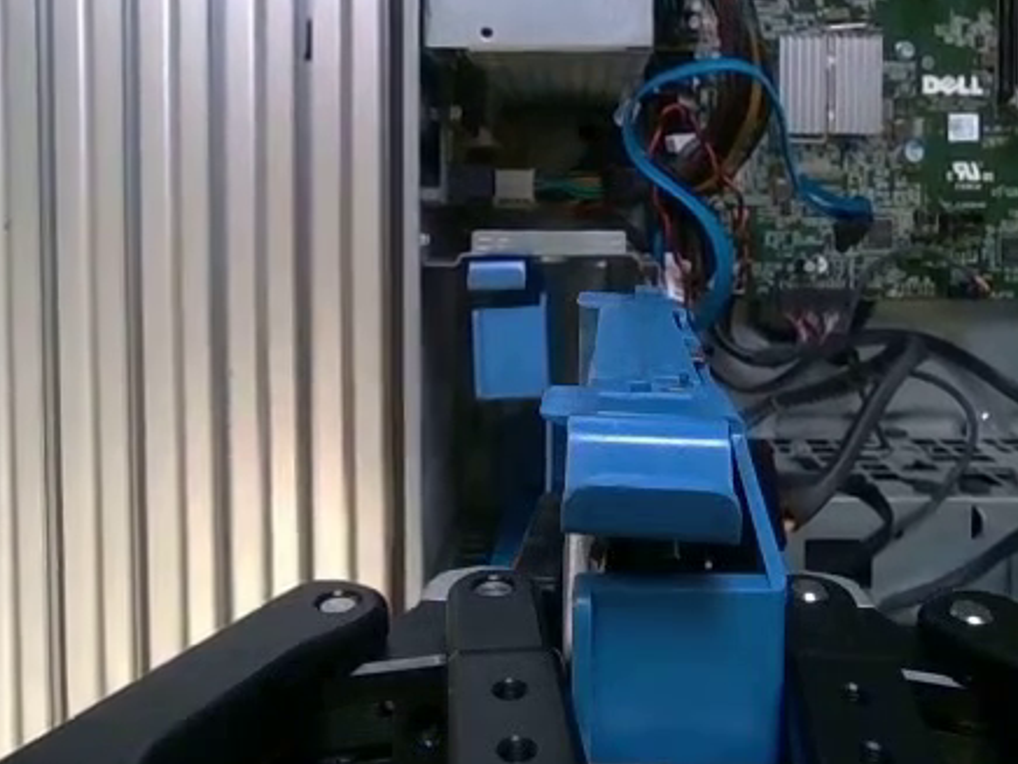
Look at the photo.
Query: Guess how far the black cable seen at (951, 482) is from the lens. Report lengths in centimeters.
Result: 32.4 centimeters.
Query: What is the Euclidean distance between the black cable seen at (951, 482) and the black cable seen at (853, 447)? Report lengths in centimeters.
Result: 12.8 centimeters.
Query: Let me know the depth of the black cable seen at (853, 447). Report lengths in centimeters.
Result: 22.1 centimeters.
